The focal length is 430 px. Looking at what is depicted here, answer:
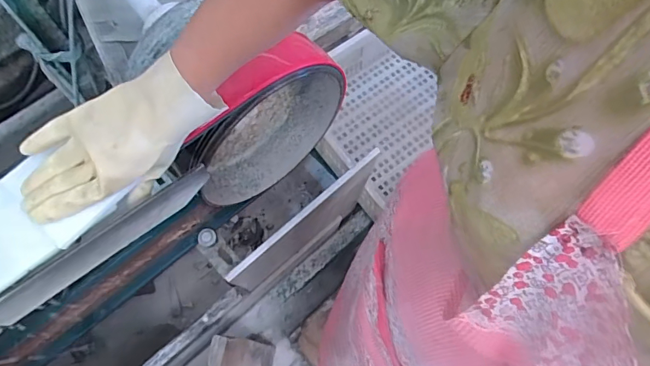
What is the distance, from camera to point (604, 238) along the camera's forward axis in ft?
0.512

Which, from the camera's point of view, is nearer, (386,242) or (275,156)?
(386,242)

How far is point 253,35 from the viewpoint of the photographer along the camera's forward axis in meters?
0.349

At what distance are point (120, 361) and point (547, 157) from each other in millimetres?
854

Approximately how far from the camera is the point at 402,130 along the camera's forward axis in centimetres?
60.5

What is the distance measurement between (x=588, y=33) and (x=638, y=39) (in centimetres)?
2.1

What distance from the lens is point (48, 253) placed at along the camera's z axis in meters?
0.416

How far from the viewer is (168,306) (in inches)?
45.05

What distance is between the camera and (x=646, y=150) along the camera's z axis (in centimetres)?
14.6

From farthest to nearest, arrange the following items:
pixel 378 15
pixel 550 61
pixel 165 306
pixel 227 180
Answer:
pixel 165 306 → pixel 227 180 → pixel 378 15 → pixel 550 61

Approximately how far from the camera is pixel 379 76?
24.48 inches

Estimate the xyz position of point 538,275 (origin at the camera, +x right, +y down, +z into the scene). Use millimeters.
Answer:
(89, 38, 180)

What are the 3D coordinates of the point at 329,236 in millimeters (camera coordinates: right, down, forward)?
(10, 126, 1009)

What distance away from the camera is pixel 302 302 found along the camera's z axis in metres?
1.086

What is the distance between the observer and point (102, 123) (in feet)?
1.286

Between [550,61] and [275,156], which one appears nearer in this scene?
[550,61]

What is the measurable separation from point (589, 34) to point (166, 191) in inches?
15.88

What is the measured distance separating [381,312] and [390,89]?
0.326 meters

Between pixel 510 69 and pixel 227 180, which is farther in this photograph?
pixel 227 180

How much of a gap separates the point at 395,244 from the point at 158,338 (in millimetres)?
732

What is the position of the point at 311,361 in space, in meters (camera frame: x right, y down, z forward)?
(-0.034, 0.450, 1.086)

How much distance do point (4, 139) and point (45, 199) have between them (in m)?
0.869

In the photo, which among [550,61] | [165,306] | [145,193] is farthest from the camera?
[165,306]
